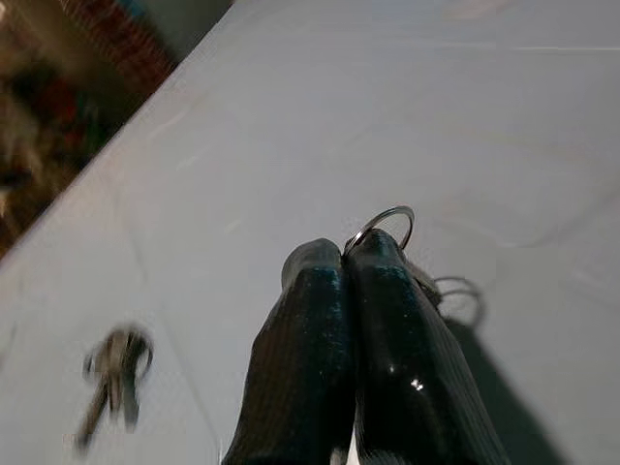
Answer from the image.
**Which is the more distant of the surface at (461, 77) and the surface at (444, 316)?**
Looks like the surface at (461, 77).

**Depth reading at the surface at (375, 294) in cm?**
It's 6.9 centimeters away.

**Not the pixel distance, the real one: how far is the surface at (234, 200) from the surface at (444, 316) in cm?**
Looks like 14.2 centimeters.

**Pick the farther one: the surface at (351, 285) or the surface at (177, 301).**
The surface at (177, 301) sits farther back.

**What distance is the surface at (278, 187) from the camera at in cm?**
It's 21.2 centimeters away.

